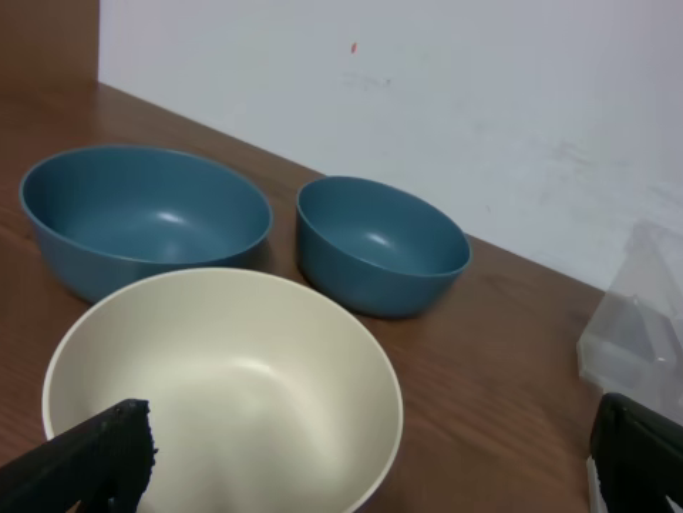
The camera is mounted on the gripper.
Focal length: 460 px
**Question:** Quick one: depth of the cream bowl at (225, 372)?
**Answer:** approx. 29.8 centimeters

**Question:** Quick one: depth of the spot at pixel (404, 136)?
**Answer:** approx. 57.2 centimeters

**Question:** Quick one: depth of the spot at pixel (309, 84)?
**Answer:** approx. 58.1 centimeters

